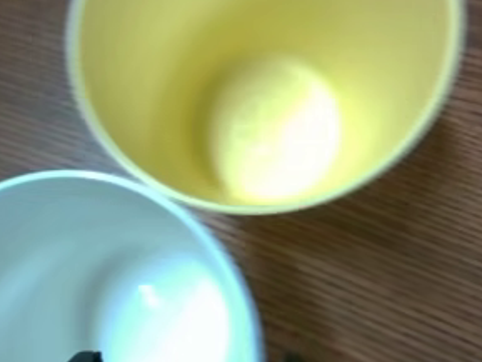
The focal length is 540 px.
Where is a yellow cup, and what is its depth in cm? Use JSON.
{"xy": [267, 25], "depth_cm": 17.1}
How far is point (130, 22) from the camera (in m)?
0.13
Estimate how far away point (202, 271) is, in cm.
18.0
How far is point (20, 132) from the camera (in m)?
0.20
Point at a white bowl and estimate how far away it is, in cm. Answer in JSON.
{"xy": [67, 266], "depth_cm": 16.1}
